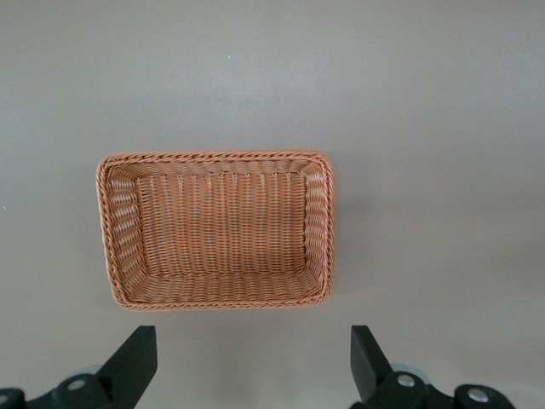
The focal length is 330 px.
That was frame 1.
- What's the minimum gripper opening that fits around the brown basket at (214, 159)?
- 9.4 inches.
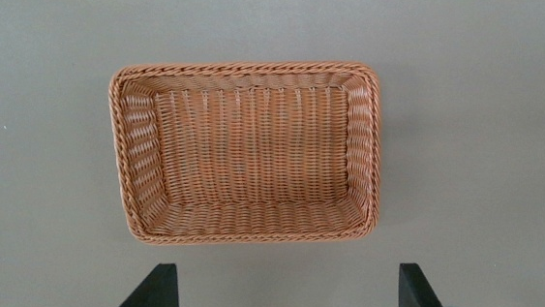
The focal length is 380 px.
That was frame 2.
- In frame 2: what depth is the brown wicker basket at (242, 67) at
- 18.8 inches.
